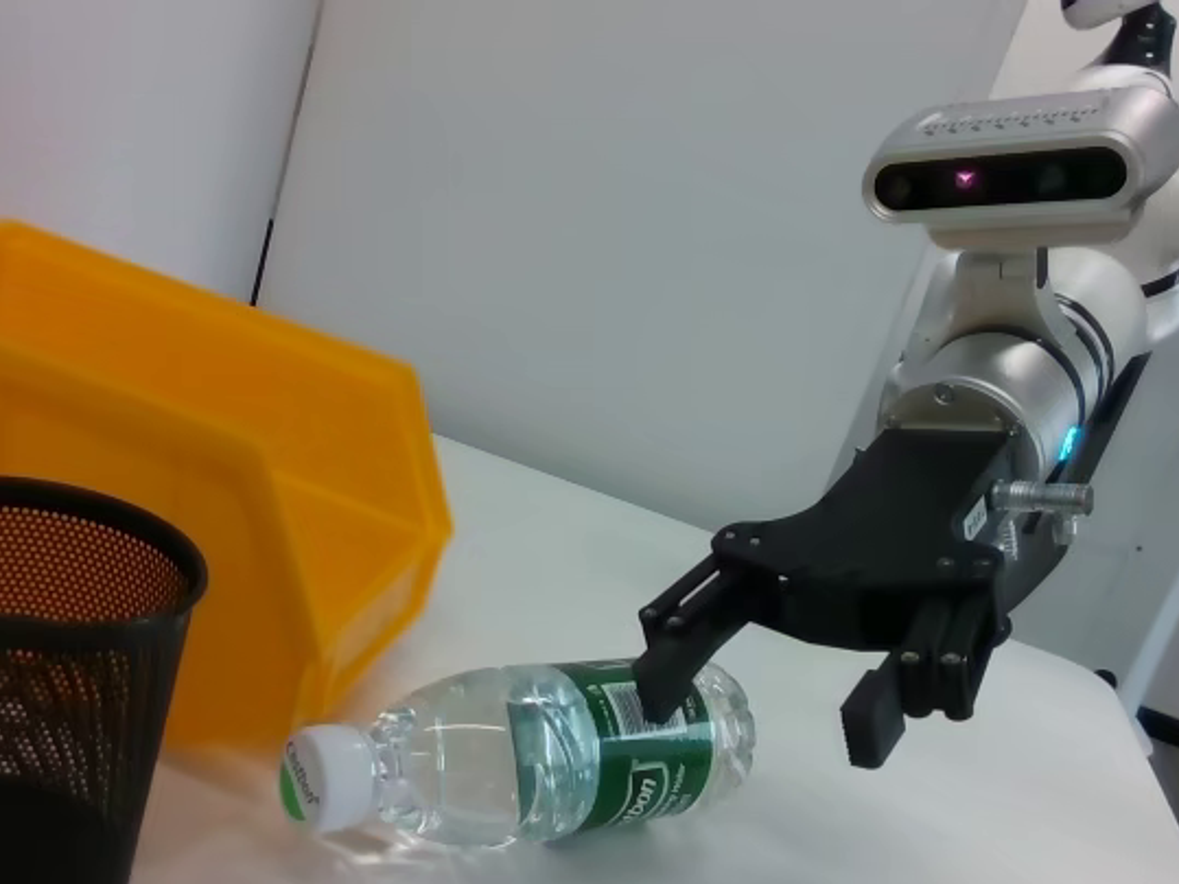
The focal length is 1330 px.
How wide is the bottle at (532, 755), for grasping purposes? No need to be exact.
My estimate is 6 centimetres.
Camera-to-bottle at (532, 755) range? No need to be exact.
Somewhere near 43 centimetres.
